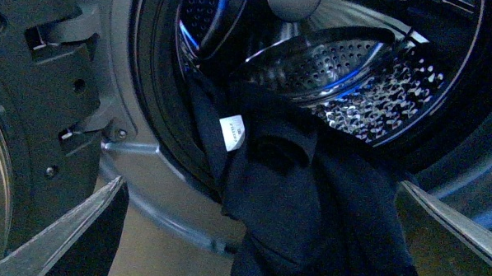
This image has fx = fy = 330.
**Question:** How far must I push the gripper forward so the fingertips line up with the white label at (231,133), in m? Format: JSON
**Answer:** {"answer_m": 0.227}

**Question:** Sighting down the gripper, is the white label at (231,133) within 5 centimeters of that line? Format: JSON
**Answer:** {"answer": false}

